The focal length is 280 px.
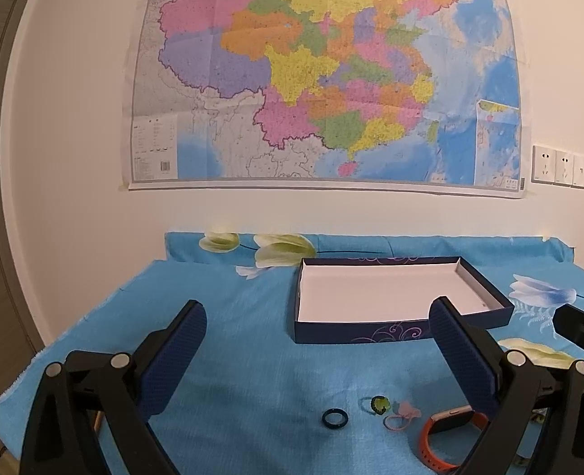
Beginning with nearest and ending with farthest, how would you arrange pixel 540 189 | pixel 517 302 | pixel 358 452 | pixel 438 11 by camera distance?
pixel 358 452, pixel 517 302, pixel 438 11, pixel 540 189

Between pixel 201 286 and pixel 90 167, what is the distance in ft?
1.608

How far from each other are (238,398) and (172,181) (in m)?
0.476

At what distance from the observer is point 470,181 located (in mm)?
483

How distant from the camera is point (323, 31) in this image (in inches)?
16.87

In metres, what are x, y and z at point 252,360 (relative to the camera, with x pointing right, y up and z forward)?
(-0.044, -0.132, 0.277)

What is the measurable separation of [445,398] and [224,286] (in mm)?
348

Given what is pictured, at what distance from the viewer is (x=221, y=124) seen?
1.677ft

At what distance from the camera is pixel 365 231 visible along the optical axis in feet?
1.774

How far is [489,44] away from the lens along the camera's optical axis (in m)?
0.379

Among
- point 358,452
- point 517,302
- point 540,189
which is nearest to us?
point 358,452

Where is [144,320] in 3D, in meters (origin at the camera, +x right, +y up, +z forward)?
(-0.201, -0.114, 0.327)

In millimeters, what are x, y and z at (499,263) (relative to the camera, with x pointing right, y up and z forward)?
(447, -63, 479)

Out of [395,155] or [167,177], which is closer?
[395,155]

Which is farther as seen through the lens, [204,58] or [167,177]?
[167,177]

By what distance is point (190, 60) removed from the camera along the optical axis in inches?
18.68

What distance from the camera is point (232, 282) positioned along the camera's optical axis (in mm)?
445

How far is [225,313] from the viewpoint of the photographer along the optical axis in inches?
14.10

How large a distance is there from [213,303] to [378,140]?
40.4cm

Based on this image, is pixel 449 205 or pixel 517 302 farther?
pixel 449 205

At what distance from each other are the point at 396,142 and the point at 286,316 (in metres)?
0.372

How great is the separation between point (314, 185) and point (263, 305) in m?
0.258

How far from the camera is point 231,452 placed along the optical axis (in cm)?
16.5
